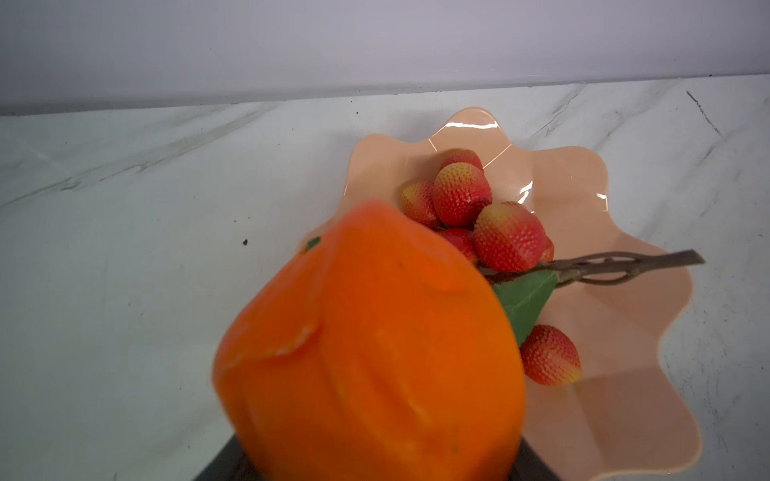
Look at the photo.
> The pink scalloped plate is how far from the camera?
16.2 centimeters
